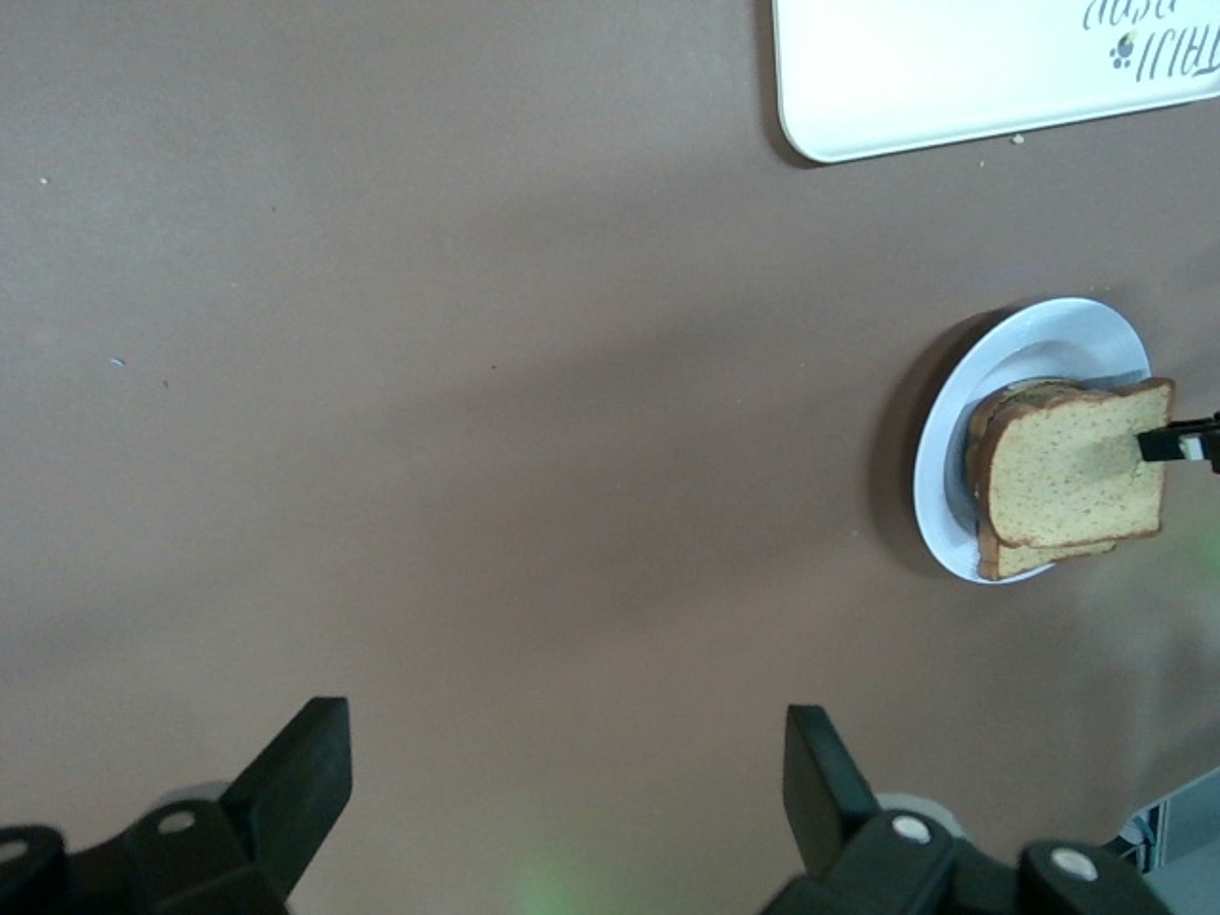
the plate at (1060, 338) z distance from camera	52.6cm
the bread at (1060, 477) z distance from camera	51.9cm
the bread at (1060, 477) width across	13.5cm
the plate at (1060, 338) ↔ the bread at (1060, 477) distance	10.0cm
